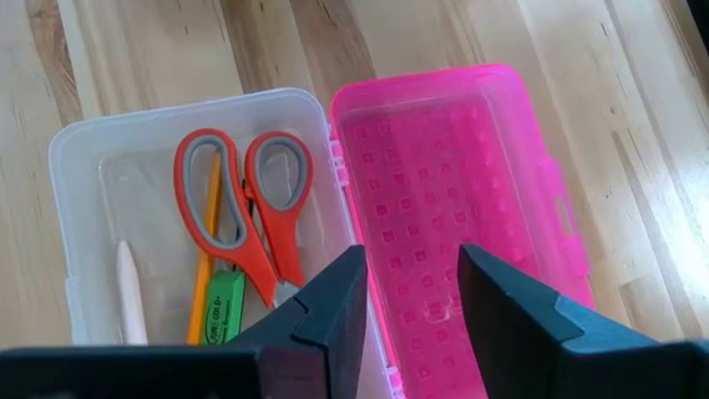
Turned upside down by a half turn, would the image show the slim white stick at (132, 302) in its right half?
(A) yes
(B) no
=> A
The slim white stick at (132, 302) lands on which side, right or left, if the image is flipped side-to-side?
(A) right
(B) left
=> A
